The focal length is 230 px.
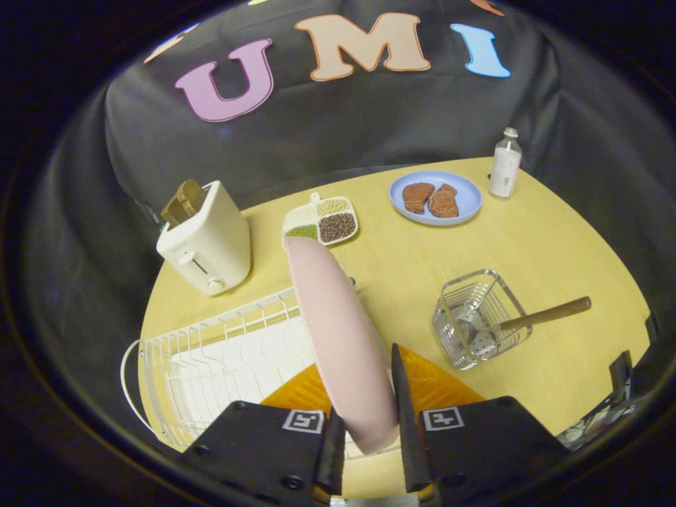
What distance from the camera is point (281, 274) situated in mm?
432

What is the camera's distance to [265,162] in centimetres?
66.5

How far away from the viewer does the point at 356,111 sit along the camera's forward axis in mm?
577

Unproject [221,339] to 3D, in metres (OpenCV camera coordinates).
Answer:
(-0.213, 0.167, 0.345)

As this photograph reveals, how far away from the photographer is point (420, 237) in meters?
0.42

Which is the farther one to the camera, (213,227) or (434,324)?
(213,227)

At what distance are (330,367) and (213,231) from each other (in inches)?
13.53

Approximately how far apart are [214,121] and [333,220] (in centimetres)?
51.9

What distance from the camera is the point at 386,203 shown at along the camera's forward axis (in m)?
0.53

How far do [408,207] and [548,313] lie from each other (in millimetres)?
389

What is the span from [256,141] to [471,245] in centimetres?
66.6

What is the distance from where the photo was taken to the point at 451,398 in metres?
0.07

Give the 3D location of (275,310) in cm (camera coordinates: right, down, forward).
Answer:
(-10.6, 10.7, 36.4)

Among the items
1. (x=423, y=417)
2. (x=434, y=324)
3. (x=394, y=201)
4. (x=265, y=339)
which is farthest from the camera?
(x=394, y=201)

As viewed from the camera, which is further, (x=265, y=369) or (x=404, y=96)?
(x=404, y=96)

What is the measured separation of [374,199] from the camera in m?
0.55

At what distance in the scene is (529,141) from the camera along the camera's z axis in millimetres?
619

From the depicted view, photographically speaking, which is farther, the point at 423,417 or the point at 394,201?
the point at 394,201

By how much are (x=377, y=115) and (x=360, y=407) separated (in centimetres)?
77.8

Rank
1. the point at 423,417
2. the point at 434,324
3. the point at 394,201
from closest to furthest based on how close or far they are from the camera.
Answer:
1. the point at 423,417
2. the point at 434,324
3. the point at 394,201

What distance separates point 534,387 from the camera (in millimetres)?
167

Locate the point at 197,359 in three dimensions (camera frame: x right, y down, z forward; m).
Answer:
(-0.268, 0.212, 0.319)

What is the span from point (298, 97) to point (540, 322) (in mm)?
760
